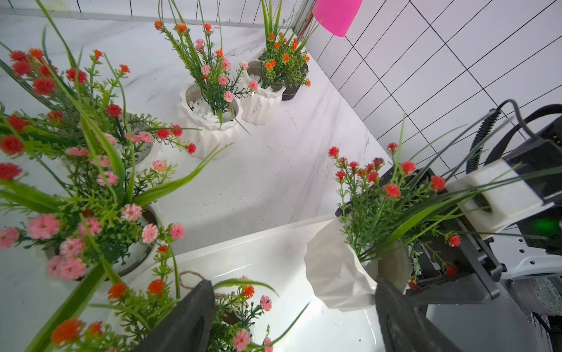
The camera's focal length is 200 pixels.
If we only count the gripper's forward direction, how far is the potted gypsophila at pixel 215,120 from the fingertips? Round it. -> ~9 in
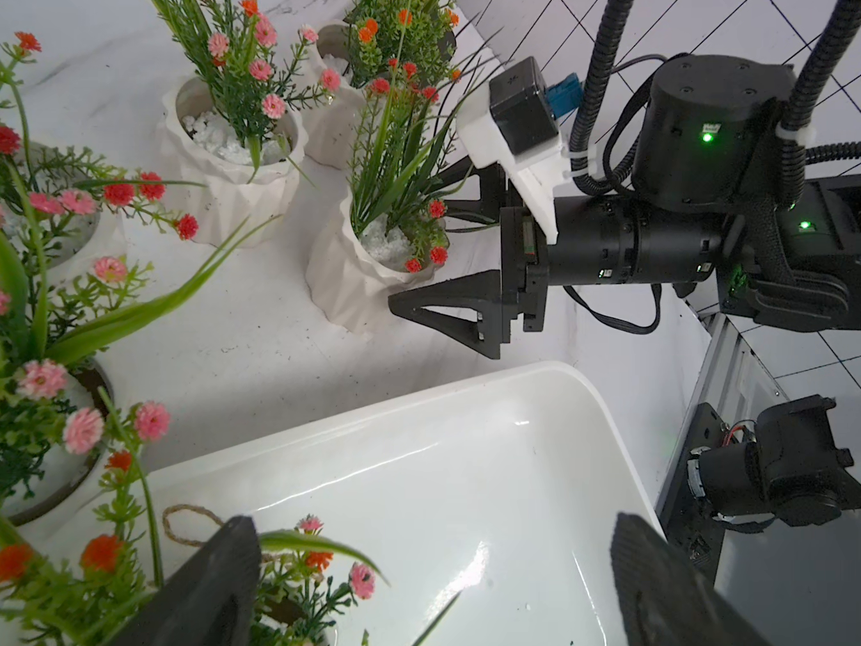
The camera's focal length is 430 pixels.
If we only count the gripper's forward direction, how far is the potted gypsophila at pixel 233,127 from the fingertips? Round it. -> ~8 in
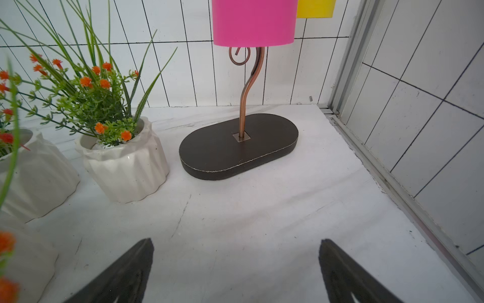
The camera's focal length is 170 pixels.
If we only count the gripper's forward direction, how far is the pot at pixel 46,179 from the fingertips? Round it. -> ~4 in
